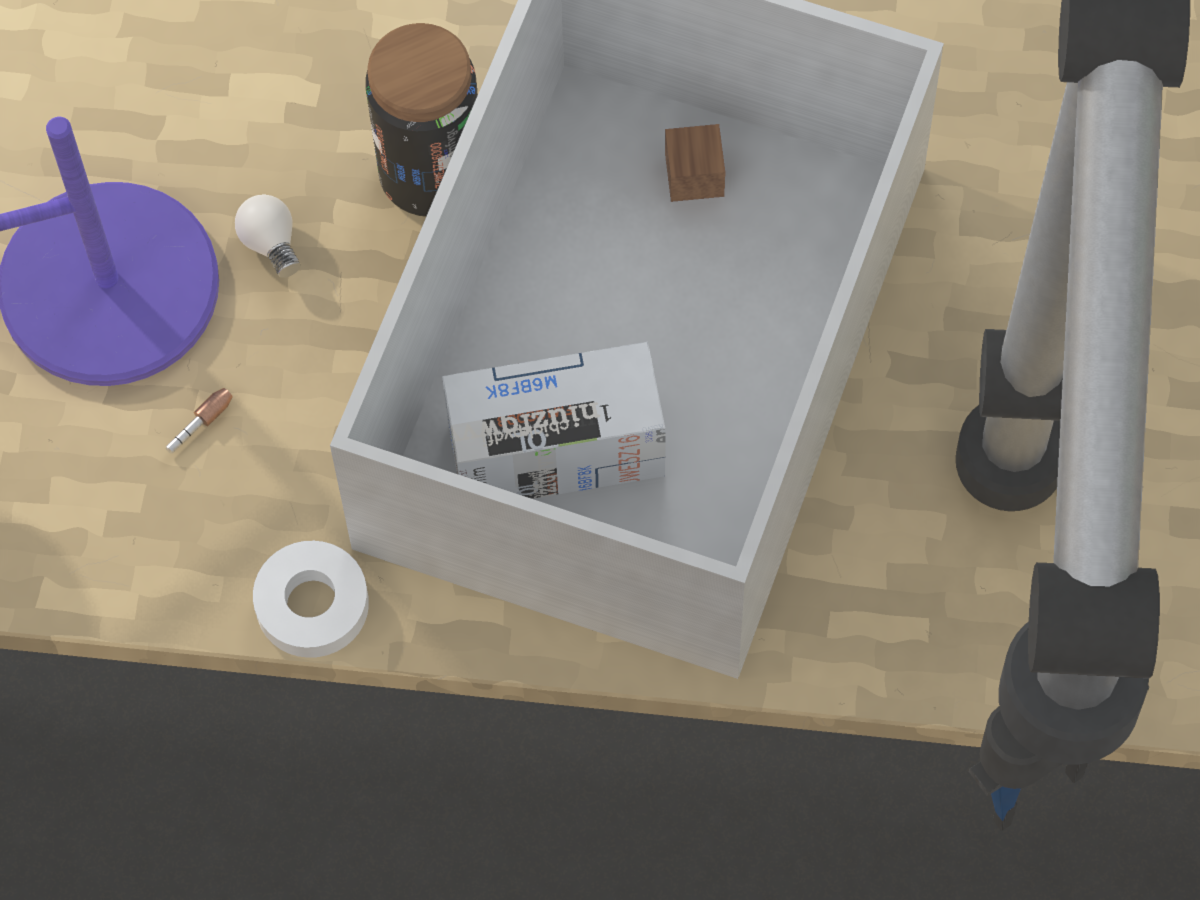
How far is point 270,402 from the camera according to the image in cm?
233.0

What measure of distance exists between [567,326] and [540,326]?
1.8cm

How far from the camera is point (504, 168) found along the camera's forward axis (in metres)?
2.335

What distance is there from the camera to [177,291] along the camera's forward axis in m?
2.347

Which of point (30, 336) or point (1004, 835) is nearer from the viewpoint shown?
point (30, 336)

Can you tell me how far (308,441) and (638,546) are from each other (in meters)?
0.306

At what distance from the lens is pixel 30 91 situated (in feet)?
7.944

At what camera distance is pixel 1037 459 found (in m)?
2.262

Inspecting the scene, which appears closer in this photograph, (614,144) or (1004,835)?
(614,144)

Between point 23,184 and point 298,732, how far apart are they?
89.6 centimetres

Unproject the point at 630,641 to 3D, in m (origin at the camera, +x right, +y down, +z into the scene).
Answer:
(0.019, 0.120, 2.261)

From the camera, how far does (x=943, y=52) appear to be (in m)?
2.424

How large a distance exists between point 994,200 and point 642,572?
0.412 meters

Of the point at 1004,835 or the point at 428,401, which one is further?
the point at 1004,835

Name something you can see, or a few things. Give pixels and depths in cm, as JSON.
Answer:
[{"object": "plug", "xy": [202, 417], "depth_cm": 231.3}, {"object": "box", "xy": [559, 422], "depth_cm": 223.3}]

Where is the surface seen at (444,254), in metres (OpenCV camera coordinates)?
(-0.097, -0.122, 2.238)

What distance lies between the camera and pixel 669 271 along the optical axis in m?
2.360

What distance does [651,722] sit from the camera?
10.409 ft
